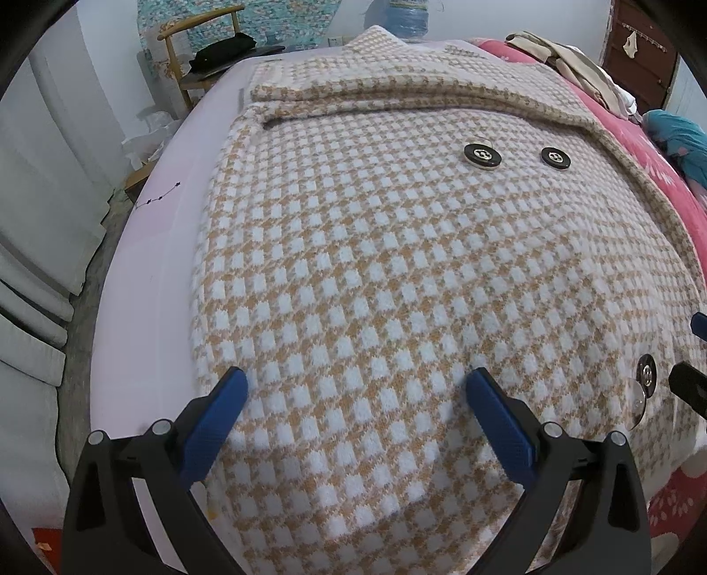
Question: Find the pale lilac sheet and give the pixel.
Answer: x=150, y=283

Question: Point to the tan-and-white houndstooth coat.
Answer: x=397, y=247

